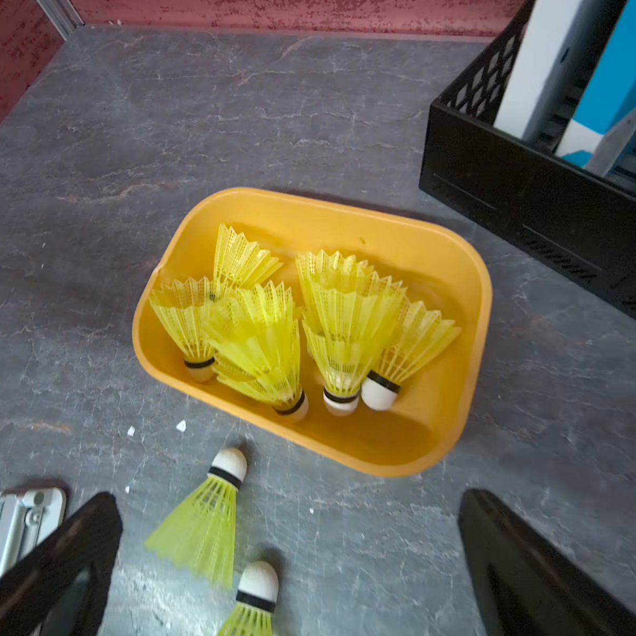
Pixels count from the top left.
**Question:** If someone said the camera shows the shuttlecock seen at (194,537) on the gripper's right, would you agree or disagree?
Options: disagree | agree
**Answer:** disagree

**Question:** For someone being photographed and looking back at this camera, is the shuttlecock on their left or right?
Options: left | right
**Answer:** right

